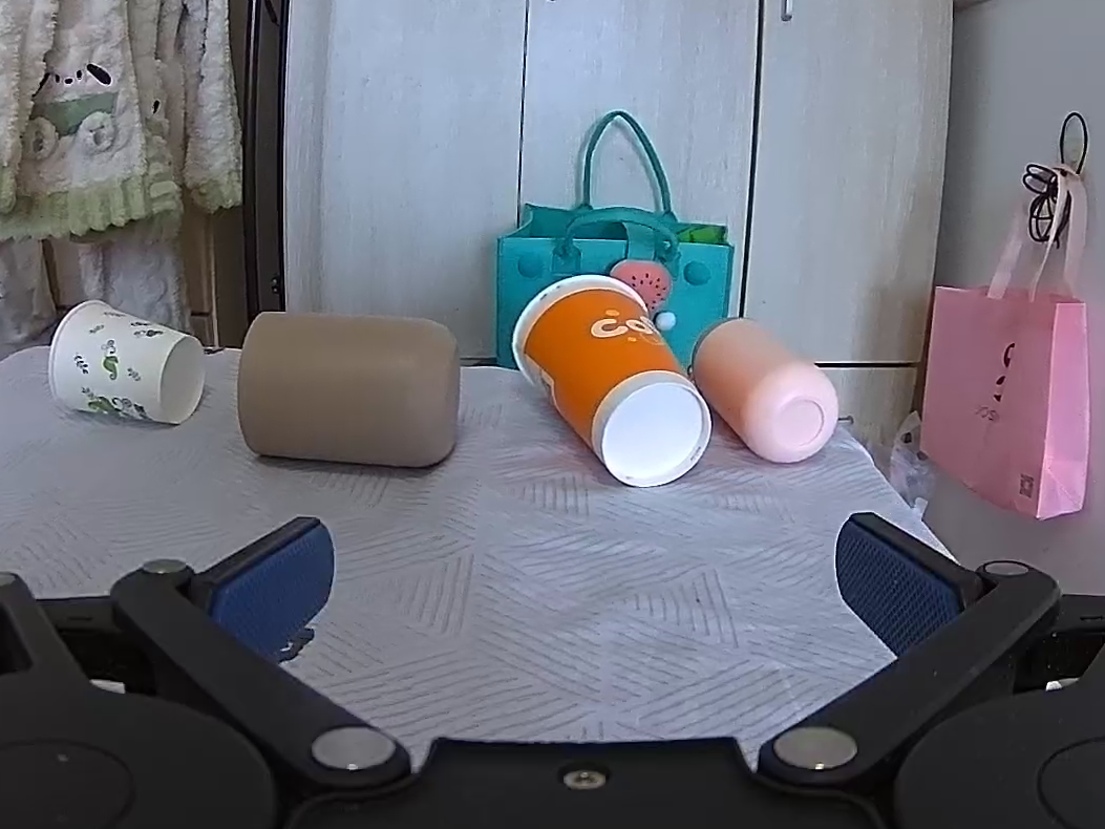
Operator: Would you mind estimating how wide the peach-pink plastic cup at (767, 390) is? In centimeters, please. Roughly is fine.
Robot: About 6 centimeters, judging by the image.
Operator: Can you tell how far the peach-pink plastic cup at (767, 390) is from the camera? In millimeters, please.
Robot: Roughly 413 millimeters.
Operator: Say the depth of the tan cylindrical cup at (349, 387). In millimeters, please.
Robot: That's 361 millimeters.
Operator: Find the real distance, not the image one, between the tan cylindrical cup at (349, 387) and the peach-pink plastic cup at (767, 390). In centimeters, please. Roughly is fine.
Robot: Approximately 22 centimeters.
